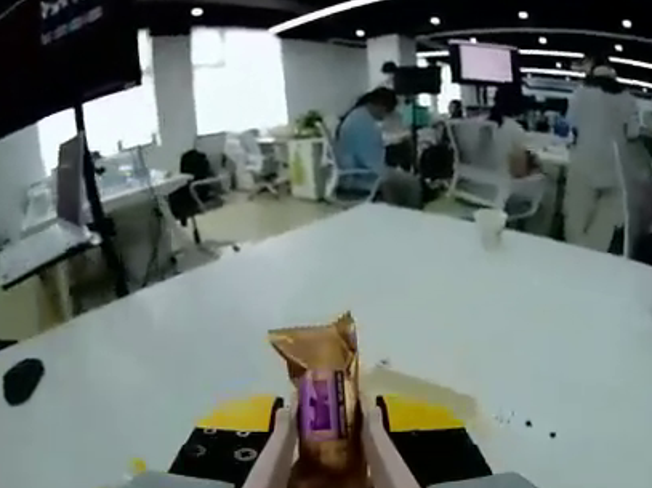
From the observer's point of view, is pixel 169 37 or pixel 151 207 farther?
pixel 169 37

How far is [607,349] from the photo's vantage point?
0.35m

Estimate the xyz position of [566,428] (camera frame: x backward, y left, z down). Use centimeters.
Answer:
(-26.0, -26.0, 20.3)

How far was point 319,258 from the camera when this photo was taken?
0.73m

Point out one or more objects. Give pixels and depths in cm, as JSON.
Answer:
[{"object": "purple label", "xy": [326, 400], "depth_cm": 10.9}, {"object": "paper cup", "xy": [492, 228], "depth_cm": 68.3}, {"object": "white table", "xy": [582, 373], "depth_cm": 32.4}]

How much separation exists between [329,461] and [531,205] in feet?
6.99

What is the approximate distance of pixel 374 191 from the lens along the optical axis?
7.236ft

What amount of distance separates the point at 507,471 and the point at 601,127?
199.0 cm

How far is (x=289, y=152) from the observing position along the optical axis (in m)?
4.08

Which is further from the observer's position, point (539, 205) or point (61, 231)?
point (539, 205)

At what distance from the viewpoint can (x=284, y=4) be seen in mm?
3887

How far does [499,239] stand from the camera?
69.4cm

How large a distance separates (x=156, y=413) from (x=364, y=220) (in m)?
0.74

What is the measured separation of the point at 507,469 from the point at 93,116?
482.5cm

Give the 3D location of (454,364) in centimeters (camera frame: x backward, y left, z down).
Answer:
(-39.4, -16.3, 15.5)

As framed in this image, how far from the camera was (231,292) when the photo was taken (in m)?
0.62

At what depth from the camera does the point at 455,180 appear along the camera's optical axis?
209.0cm

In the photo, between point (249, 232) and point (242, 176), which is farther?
point (242, 176)
